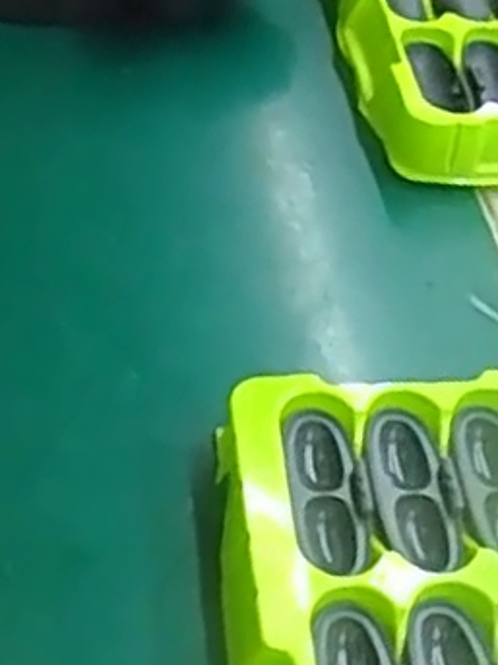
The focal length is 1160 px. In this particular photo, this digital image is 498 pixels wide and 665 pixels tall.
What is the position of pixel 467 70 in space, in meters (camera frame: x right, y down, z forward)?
(0.103, -0.124, 0.562)

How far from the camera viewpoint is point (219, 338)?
480 mm

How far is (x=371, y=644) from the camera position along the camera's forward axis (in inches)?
14.35

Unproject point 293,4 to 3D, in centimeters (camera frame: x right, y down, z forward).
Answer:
(2.3, -17.0, 60.5)

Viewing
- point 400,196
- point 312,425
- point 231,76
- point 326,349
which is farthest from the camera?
point 231,76

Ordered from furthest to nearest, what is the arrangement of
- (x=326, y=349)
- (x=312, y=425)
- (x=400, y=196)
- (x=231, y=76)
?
(x=231, y=76)
(x=400, y=196)
(x=326, y=349)
(x=312, y=425)

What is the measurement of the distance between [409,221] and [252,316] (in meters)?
0.09

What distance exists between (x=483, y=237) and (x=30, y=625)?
265 millimetres

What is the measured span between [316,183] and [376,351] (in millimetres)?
105

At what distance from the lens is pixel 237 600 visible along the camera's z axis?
0.37 m

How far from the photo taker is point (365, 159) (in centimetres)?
55.2

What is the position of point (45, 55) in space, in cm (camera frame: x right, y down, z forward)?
(-10.6, -14.4, 59.4)

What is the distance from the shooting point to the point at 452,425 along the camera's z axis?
16.49 inches

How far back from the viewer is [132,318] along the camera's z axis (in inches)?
19.13

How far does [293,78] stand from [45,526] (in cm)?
29.0

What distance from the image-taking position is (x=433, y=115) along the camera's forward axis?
1.713 feet

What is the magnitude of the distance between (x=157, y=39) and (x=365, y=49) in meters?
0.10

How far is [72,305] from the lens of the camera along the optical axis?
48.6 cm

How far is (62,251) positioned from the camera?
509 millimetres

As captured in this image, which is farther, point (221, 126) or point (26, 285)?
point (221, 126)

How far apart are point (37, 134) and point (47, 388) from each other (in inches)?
6.51

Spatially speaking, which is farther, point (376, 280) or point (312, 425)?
point (376, 280)

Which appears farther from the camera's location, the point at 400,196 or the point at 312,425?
the point at 400,196
